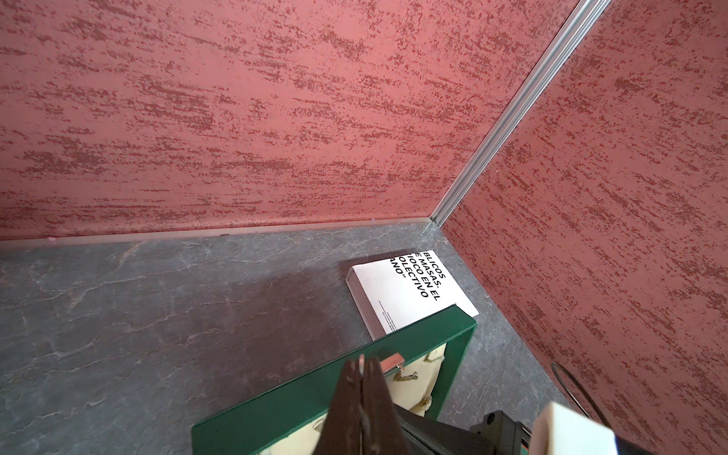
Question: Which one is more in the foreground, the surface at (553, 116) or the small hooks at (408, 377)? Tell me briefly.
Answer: the small hooks at (408, 377)

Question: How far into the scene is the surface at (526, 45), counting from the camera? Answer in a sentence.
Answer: The surface at (526, 45) sits about 50.2 centimetres away.

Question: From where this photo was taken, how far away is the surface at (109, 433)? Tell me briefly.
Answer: Close to 25.3 centimetres.

